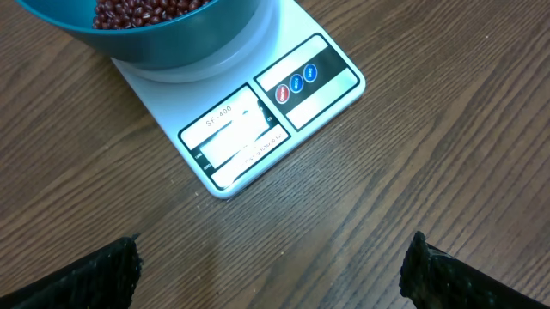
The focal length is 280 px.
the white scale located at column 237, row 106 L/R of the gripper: left
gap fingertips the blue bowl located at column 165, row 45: 5.2 in
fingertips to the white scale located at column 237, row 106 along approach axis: 5.5 in
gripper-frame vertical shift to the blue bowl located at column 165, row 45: 2.3 in up
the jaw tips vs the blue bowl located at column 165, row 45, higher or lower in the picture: lower
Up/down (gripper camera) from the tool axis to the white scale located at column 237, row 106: up
